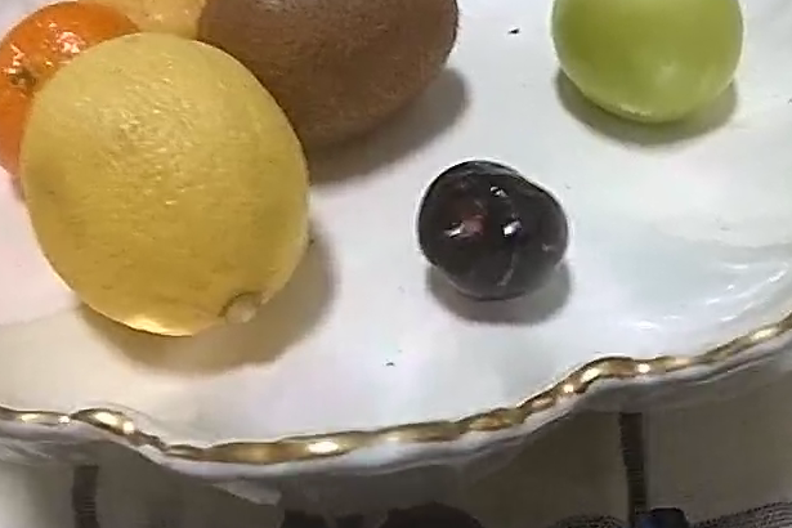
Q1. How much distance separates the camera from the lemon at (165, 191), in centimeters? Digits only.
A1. 12.1

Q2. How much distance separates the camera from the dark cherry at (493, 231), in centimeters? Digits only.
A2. 14.4

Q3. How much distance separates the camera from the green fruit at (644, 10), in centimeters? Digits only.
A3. 16.8

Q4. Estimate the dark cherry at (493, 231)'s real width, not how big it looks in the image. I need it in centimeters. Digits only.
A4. 2.8

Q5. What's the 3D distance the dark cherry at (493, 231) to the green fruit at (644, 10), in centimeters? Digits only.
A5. 6.9

